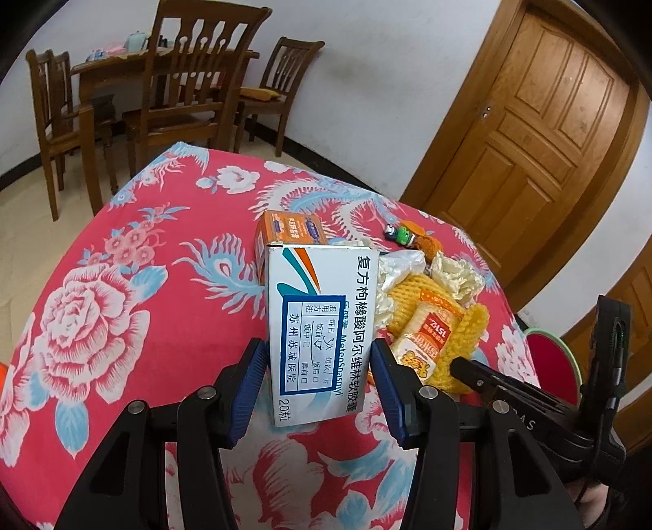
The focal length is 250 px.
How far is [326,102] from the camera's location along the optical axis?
1367mm

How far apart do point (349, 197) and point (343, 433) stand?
12.07 inches

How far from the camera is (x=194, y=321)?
0.529ft

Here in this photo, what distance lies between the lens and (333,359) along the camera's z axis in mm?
112

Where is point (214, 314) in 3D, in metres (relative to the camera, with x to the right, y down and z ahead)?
(-0.077, 0.026, 0.171)

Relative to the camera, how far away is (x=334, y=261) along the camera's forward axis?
10.6 cm

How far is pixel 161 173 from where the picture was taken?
259 mm

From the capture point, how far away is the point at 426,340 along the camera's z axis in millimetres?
177

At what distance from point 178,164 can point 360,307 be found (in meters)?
0.325

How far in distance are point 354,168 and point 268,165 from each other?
4.291ft

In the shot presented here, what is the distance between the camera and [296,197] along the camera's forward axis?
1.013 ft

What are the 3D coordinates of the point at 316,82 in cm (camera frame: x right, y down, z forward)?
(-3.0, -133.0, 132.5)

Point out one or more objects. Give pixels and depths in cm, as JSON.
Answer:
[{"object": "table", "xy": [122, 326], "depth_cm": 13.5}, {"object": "white medicine box", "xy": [316, 326], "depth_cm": 10.7}]

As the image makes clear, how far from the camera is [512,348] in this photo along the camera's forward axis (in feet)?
0.848

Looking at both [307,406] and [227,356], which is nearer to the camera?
[307,406]

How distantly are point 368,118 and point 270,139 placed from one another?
0.859m

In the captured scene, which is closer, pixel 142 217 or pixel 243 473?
pixel 243 473

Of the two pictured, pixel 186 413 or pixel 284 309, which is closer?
pixel 186 413
